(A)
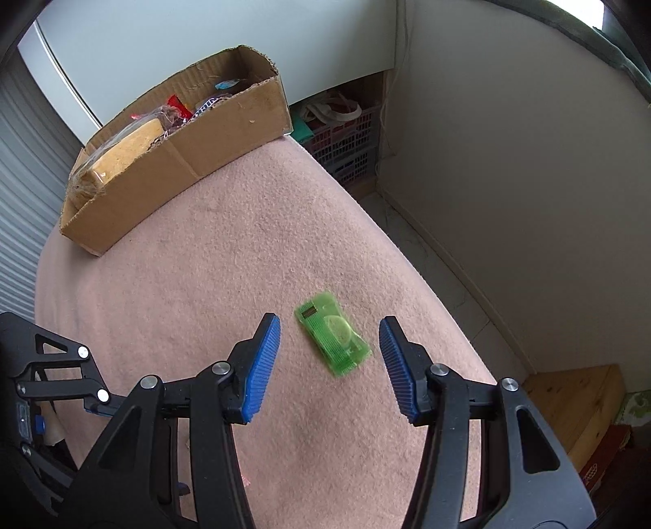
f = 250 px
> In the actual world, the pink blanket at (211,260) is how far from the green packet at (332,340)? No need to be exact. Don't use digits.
ten centimetres
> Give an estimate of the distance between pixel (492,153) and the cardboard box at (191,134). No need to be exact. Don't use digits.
fifty-four centimetres
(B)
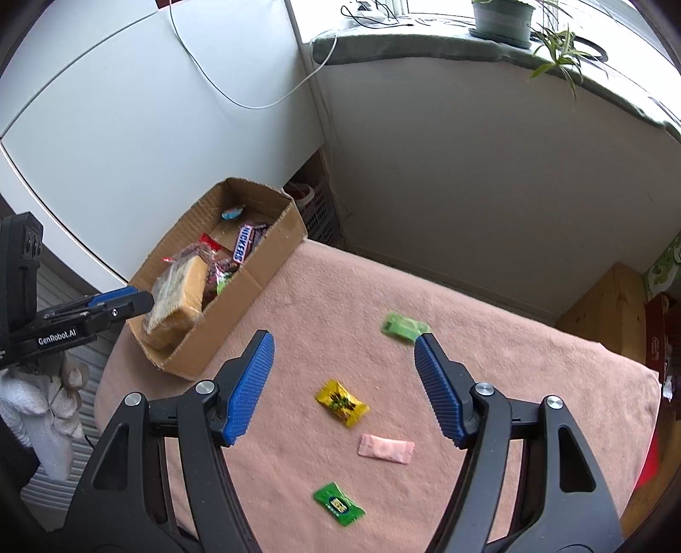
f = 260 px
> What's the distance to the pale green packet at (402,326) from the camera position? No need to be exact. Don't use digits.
twenty-six centimetres
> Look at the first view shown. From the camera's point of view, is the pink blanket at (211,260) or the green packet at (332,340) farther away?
the pink blanket
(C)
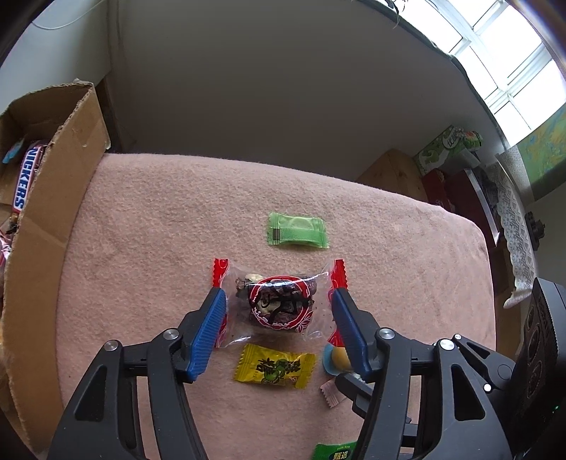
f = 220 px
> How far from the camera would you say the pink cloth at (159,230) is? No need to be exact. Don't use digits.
thirteen centimetres
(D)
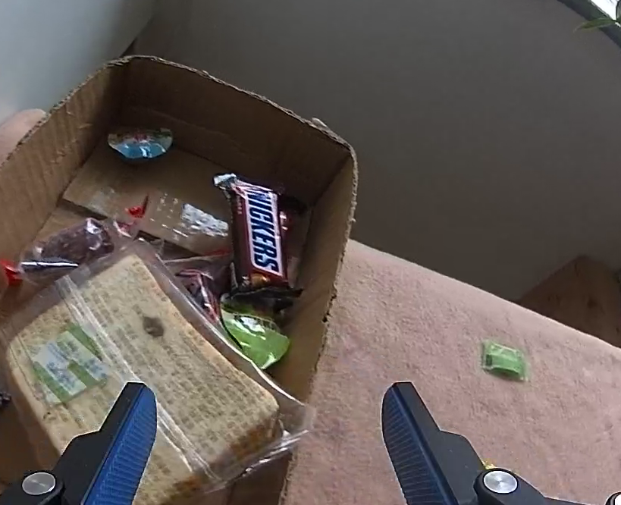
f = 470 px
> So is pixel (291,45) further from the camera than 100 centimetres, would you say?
no
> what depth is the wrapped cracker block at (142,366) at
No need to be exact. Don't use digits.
seventeen centimetres
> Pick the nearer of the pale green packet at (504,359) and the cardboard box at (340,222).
the cardboard box
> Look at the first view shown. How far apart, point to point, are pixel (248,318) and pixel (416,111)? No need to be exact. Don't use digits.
sixty-three centimetres
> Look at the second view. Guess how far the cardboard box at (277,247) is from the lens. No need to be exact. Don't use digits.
thirty-one centimetres
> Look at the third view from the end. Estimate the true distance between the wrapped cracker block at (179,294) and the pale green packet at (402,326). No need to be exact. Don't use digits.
twenty-four centimetres
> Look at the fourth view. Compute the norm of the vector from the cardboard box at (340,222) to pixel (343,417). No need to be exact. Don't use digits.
eleven centimetres
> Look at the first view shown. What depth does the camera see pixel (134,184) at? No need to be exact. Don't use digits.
sixteen centimetres
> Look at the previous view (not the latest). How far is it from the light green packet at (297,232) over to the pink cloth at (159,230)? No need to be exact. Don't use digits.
ten centimetres
